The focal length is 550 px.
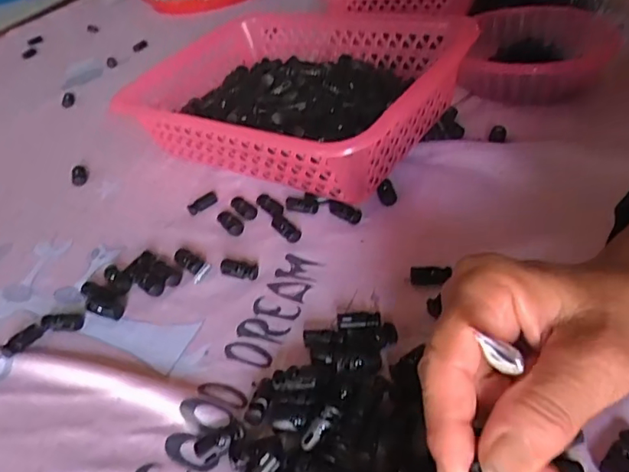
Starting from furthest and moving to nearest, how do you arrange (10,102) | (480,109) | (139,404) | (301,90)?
(10,102)
(480,109)
(301,90)
(139,404)

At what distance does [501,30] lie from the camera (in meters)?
0.589

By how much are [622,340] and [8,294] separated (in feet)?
1.356

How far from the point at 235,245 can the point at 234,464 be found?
0.613 ft

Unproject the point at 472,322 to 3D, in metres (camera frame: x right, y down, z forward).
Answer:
(0.058, 0.032, 0.202)

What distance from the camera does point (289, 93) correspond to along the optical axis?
1.573ft

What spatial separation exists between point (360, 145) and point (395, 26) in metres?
0.193

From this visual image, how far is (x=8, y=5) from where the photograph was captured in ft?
3.852

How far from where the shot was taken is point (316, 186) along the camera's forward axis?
1.427 feet

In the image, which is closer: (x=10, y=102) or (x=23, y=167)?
(x=23, y=167)

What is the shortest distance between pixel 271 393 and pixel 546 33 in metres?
0.508

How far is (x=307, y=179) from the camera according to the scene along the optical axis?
0.434m

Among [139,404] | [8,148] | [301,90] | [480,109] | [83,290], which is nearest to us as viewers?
[139,404]

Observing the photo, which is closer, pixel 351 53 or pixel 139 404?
pixel 139 404

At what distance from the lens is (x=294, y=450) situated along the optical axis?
0.285 meters

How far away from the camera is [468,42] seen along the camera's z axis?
0.441m

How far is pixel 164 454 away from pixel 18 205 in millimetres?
327

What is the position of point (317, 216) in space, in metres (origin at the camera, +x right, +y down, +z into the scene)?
(0.002, -0.016, 0.447)

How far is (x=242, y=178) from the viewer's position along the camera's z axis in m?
0.501

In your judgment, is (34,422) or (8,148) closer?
(34,422)

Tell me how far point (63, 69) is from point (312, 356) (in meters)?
0.681

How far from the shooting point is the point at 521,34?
59.7cm

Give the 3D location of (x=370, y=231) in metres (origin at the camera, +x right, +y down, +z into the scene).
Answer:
(0.043, -0.004, 0.421)
